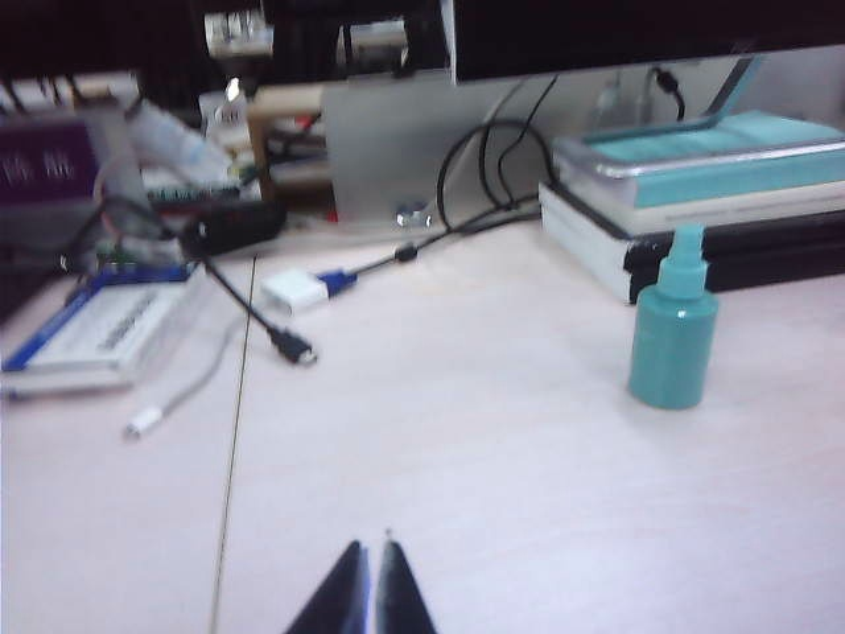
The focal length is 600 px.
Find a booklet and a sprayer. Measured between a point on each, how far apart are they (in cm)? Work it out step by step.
Booklet: pixel (107, 332), depth ≈ 47.3 cm
Sprayer: pixel (674, 332), depth ≈ 36.1 cm
Offset across the image ≈ 40.0 cm
Depth offset = 47.3 - 36.1 = 11.2 cm
Distance = √(offset across the image² + depth offset²) = √(40.0² + 11.2²) = 41.5 cm
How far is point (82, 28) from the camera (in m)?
0.633
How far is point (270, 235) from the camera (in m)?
0.680
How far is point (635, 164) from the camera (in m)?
0.522
